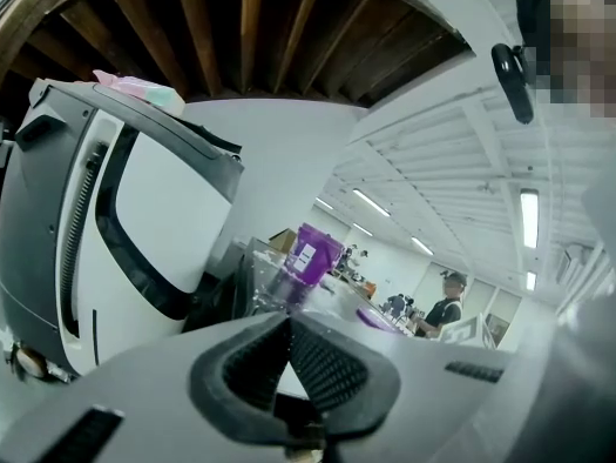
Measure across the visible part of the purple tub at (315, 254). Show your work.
Physical span ≈ 14.3 cm
Edge pixels: (293, 247), (333, 267)
Span in the image = √((333 - 293)² + (267 - 247)²) = 45 px
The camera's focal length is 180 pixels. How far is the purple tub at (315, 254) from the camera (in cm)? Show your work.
Distance from the camera = focal length × physical span / span in the image = 180 × 14.3 / 45 = 57.2 cm
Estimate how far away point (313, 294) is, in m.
0.480
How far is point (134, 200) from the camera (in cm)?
28.8
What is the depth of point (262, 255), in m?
0.568
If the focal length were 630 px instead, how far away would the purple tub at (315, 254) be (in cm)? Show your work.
Distance from the camera = focal length × physical span / span in the image = 630 × 14.3 / 45 = 200.2 cm
